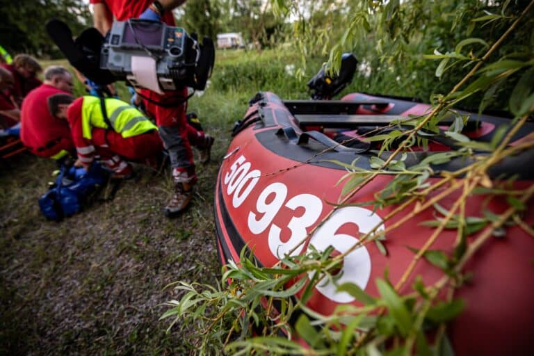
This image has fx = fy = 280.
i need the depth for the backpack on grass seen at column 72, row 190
164.8 cm
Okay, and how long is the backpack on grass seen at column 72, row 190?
45.3 cm
